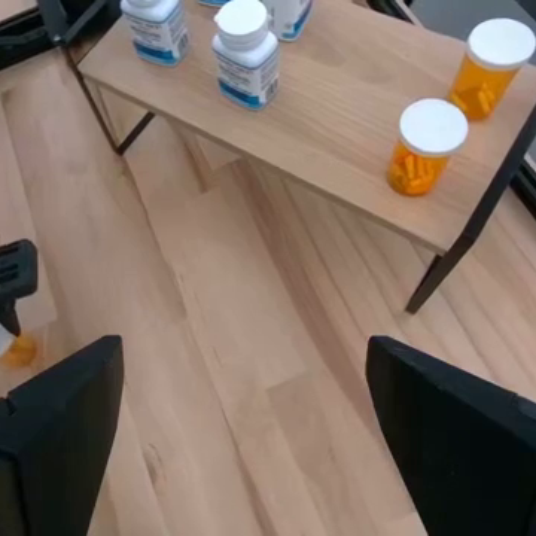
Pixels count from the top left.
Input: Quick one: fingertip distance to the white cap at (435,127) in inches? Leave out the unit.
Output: 11.5
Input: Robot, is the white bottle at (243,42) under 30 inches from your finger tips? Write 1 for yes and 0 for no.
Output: 1
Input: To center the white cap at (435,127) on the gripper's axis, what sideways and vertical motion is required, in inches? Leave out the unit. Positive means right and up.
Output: 5.8, 1.3
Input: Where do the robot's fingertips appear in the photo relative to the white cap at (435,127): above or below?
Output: below
